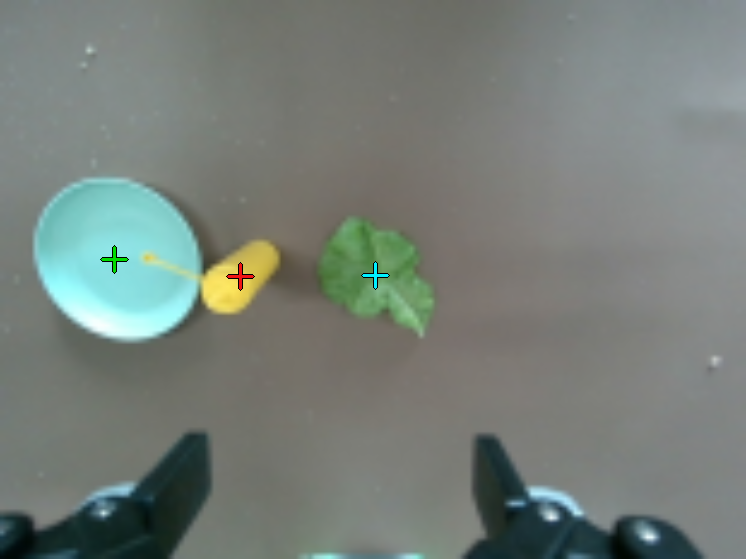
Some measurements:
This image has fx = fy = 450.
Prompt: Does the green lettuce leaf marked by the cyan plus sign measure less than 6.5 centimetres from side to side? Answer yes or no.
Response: No

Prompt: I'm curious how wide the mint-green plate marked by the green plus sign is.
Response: 20.0 centimetres

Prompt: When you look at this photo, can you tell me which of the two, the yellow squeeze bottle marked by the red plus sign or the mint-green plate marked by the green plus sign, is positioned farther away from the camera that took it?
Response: The mint-green plate

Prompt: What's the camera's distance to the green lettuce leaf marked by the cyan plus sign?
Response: 55.6 centimetres

